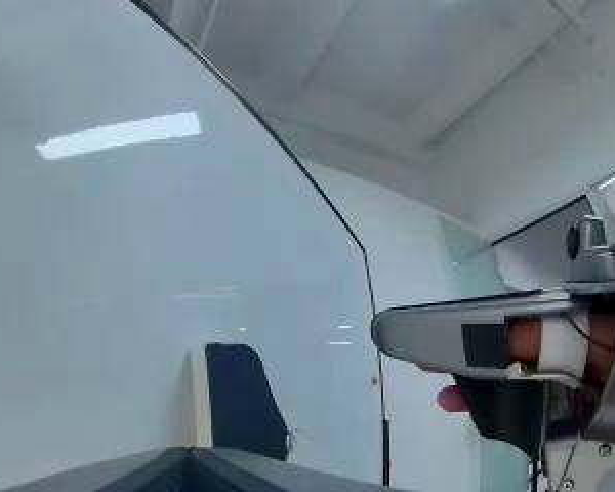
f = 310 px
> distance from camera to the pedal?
I don't see any pedal in this image.
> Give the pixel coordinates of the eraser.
x=240, y=400
